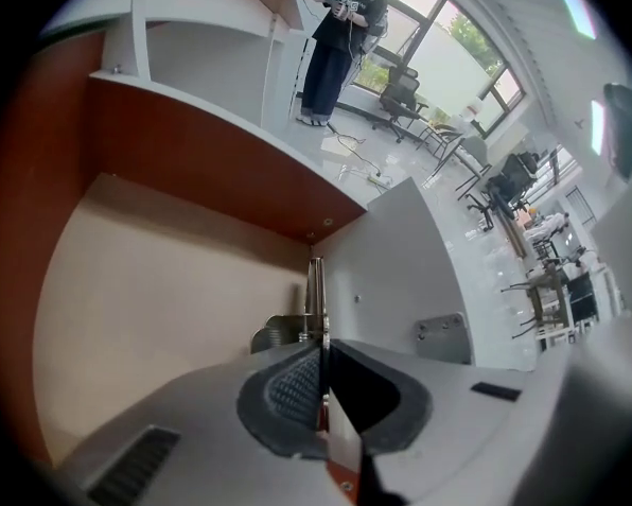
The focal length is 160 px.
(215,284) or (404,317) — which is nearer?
(404,317)

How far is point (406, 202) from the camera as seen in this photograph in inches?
5.01

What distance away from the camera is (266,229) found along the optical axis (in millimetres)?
181

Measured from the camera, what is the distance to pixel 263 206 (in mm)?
150

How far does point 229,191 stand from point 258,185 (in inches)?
1.10

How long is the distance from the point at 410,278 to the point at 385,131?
2.64 metres

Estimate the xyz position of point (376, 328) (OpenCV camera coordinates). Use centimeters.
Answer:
(5.1, 6.3, 12.0)

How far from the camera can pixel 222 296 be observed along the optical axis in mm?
127

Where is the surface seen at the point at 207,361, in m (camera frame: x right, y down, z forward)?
(-0.089, 0.086, 0.100)

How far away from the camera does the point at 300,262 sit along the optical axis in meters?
0.20

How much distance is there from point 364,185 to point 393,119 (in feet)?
6.11

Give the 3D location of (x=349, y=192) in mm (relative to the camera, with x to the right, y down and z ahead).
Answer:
(32, -58, 146)

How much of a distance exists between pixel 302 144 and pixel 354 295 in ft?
4.32

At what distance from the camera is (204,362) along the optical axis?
9.8 cm

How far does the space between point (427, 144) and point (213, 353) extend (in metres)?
3.47

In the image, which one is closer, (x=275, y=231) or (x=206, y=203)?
(x=206, y=203)

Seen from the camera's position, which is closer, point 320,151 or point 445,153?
point 320,151

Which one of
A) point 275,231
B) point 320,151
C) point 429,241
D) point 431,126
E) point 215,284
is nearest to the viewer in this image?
point 429,241

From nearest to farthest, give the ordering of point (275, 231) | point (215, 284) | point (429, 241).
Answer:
1. point (429, 241)
2. point (215, 284)
3. point (275, 231)

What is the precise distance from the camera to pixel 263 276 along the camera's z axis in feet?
0.52

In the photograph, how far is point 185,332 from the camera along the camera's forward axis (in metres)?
0.10

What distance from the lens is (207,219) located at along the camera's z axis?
0.457 ft

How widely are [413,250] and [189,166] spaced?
0.19 m
